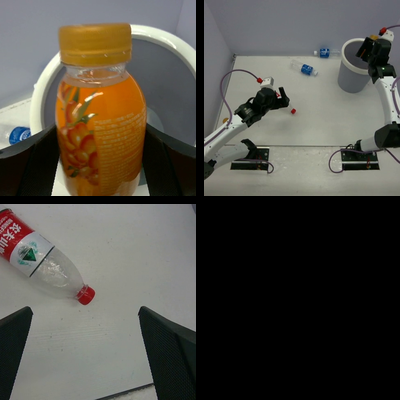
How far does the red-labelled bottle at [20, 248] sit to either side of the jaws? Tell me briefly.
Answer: 90 millimeters left.
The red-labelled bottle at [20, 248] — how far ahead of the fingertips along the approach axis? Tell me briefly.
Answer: Around 129 millimeters forward.
